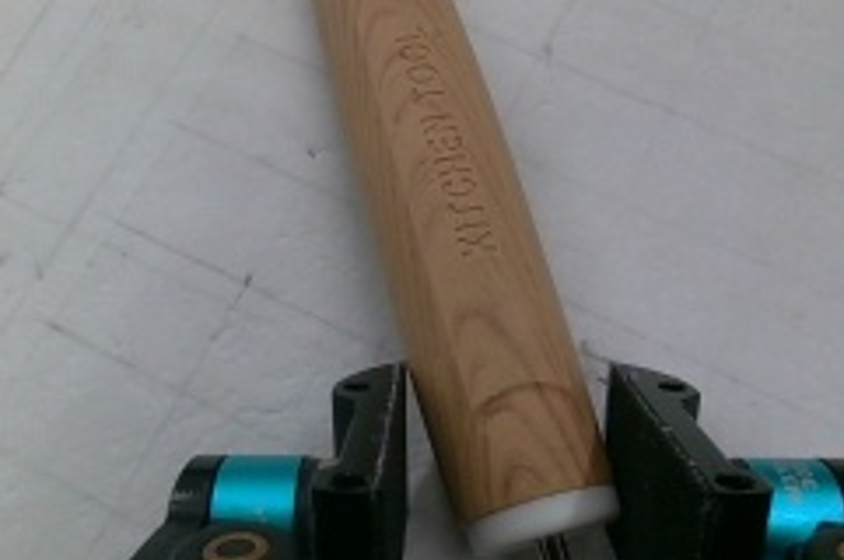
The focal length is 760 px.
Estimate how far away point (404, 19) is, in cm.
11.3
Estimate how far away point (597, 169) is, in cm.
12.6
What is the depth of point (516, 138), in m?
0.128
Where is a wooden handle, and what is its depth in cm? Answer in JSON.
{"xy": [492, 362], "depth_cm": 9.6}
